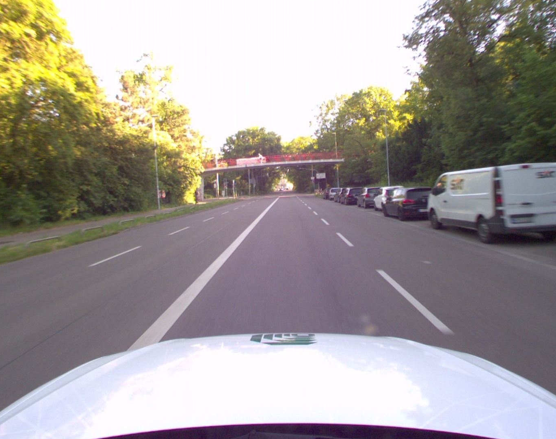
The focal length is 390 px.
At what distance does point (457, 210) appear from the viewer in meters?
11.7

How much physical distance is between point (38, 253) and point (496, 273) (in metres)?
12.0

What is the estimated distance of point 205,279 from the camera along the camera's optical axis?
6.86 metres

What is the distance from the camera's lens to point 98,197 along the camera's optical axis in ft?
79.6

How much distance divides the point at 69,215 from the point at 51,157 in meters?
4.89

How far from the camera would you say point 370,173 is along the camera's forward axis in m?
56.3

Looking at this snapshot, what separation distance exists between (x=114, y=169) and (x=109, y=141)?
6.69ft

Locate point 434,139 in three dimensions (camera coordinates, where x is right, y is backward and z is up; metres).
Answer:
(11.41, -28.30, 5.84)

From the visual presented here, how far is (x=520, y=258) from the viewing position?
814 cm

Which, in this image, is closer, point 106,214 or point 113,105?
point 106,214

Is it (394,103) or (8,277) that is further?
(394,103)

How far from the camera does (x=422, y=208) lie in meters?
16.5

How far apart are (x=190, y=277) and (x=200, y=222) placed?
1324 cm

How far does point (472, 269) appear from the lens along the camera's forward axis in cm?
725

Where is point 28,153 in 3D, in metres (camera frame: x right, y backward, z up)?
(-11.05, -17.25, 2.94)

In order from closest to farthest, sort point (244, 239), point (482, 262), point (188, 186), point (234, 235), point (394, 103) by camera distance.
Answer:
point (482, 262) → point (244, 239) → point (234, 235) → point (188, 186) → point (394, 103)

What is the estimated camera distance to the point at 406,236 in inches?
464

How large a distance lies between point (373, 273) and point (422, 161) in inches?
1135

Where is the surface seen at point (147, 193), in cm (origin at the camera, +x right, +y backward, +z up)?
(-1063, -3197, 215)

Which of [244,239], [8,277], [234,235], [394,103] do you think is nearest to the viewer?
[8,277]

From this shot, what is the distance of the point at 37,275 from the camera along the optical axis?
832cm

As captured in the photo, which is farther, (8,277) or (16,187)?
(16,187)

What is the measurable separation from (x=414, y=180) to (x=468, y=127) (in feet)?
47.3
